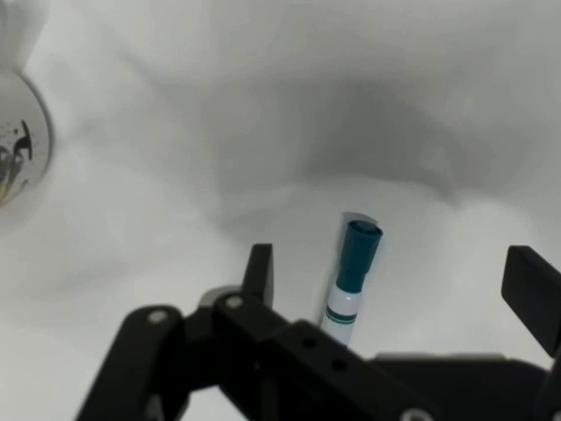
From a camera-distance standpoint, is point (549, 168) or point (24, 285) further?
point (24, 285)

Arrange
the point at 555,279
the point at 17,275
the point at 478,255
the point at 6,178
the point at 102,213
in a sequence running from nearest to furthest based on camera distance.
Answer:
the point at 555,279 → the point at 6,178 → the point at 478,255 → the point at 102,213 → the point at 17,275

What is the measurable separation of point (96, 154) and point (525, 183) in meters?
0.212

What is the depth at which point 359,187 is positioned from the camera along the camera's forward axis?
0.212 meters

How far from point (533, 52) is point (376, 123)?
7.2cm

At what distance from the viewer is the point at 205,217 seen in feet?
0.753

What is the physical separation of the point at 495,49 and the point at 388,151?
0.203ft

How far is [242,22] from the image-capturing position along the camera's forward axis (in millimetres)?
191

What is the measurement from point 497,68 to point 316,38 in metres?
0.080

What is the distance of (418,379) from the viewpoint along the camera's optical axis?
0.287 ft

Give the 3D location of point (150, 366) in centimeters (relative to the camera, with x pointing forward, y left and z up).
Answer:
(9.1, 2.7, -3.2)

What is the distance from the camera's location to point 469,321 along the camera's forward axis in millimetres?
231

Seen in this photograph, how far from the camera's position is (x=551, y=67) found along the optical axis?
179 millimetres

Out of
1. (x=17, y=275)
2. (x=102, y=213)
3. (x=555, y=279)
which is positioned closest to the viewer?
(x=555, y=279)

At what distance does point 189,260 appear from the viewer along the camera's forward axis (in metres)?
0.241

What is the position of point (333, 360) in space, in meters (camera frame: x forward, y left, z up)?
(0.086, -0.011, -0.030)

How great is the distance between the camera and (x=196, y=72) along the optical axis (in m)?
0.202

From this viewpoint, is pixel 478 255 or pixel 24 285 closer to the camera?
pixel 478 255

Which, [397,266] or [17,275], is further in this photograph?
[17,275]

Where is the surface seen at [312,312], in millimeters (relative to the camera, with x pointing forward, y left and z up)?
(243, -18, -58)

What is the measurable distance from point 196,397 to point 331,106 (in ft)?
0.654

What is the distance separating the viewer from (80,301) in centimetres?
26.1

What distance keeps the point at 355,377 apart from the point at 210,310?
0.171 ft
